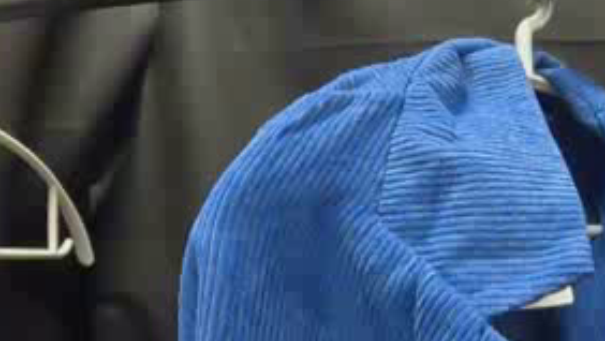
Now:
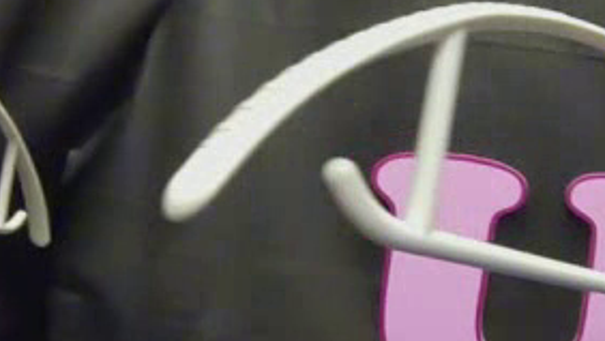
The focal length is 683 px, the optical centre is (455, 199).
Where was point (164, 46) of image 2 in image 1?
[155, 85]
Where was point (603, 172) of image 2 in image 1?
hidden
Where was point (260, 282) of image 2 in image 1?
hidden
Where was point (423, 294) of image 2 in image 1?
hidden
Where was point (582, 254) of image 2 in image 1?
hidden
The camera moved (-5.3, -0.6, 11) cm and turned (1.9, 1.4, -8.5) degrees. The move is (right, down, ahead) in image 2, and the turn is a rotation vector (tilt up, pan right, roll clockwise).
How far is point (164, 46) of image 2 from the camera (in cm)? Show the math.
Same point in image 1: (155, 85)
Lens distortion: too large to triangulate
Estimated depth ≈ 64.8 cm
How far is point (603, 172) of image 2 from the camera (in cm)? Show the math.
Same point in image 1: hidden, so can't triangulate
Estimated depth ≈ 64.4 cm
